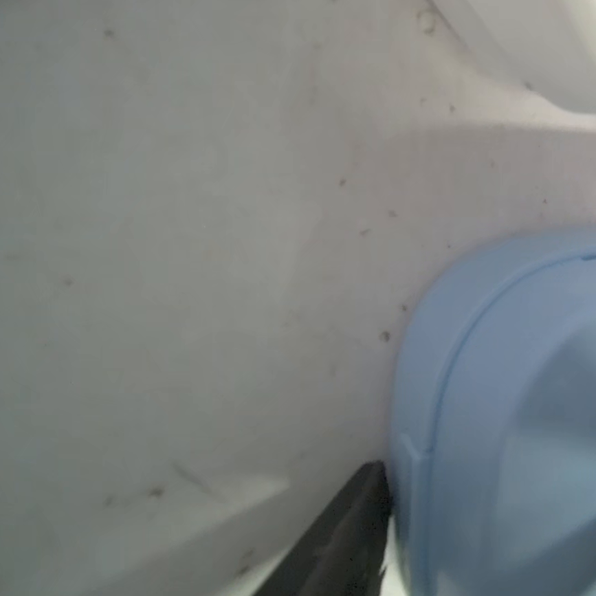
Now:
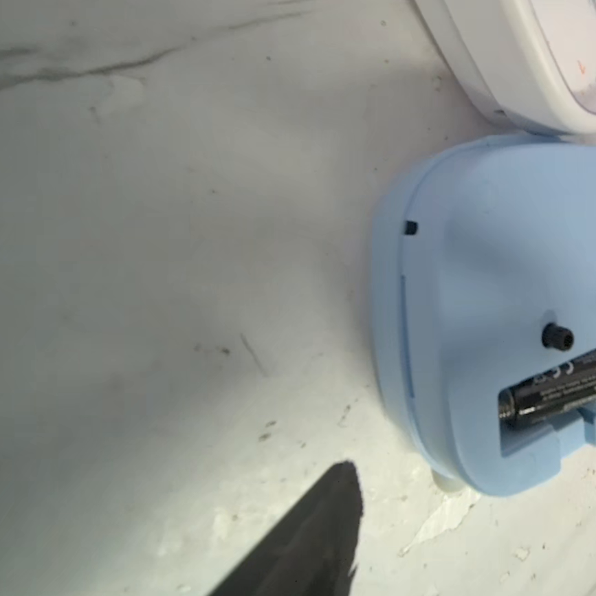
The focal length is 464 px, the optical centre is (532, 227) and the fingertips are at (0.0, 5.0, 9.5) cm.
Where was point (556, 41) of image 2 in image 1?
out of view
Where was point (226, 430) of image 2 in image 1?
[183, 579]
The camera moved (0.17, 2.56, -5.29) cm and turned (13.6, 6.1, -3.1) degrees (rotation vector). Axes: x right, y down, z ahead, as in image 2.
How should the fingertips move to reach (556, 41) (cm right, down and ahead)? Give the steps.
Match in image 1: out of view, so can't triangulate
Estimated depth ≈ 13.7 cm
Right of the camera ≈ 0.7 cm
Down from the camera ≈ -5.2 cm
Offset = (right, down, depth) - fingertips = (0.7, -5.2, 13.7) - (0.0, 5.0, 9.5) = (0.7, -10.2, 4.2) cm
Would the fingertips close on that exact spot? no
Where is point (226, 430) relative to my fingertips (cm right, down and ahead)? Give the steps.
Match in image 1: (183, 579)
Lens distortion: small
Corrected for the turn = (183, 579) rotated by (-13.6, -6.1, 3.1) degrees = (-48, 826)
Disparity in y = 826 - 430 = 396 px
Pixels from centre = 826 - 227 = 599 px
Depth = (focal length · move down - pixels from centre · move ahead) / disparity = (464 · 2.56 - 599 · (-5.29)) / 396 = (1187.84 - (-3168.71)) / 396 = 4356.55 / 396 = 11.0 cm
Right of the camera ≈ -7.3 cm
Down from the camera ≈ 4.5 cm
Offset = (right, down, depth) - fingertips = (-7.3, 4.5, 11.0) - (0.0, 5.0, 9.5) = (-7.3, -0.5, 1.5) cm
Would the fingertips close on that exact spot? no
